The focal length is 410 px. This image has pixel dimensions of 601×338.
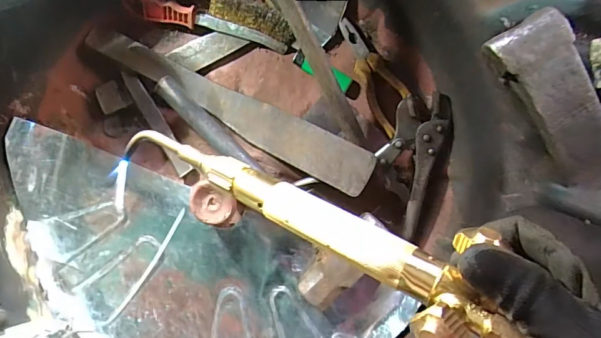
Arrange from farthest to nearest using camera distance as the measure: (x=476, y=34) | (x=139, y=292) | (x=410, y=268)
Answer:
(x=139, y=292) → (x=476, y=34) → (x=410, y=268)

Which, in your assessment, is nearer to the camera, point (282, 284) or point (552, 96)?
point (552, 96)

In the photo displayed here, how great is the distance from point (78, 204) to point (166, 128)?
0.545ft

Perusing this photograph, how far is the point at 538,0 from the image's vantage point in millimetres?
380

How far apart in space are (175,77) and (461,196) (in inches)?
15.45

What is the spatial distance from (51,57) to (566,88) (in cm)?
59.0

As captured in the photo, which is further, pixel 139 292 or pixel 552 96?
pixel 139 292

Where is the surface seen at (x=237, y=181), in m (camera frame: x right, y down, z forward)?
(-0.044, 0.009, 0.286)

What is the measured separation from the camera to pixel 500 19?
1.248ft

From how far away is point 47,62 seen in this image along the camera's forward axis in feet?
1.752

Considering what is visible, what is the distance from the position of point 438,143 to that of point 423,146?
0.018 m

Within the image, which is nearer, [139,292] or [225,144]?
[225,144]

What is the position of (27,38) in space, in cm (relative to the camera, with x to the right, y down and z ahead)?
(-33.1, -15.8, 49.1)

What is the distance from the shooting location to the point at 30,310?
1.674ft

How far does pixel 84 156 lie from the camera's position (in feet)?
1.810

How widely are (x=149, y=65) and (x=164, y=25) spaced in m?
0.062

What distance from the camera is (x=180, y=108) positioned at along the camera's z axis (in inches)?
19.50

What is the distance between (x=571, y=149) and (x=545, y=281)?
0.241 metres

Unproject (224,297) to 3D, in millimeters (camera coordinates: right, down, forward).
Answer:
(-102, 174, 545)

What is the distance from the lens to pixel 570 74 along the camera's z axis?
1.142 ft

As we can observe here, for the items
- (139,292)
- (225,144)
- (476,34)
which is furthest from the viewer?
(139,292)

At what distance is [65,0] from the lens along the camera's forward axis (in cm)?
49.9

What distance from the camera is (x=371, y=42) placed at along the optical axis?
1.720 feet
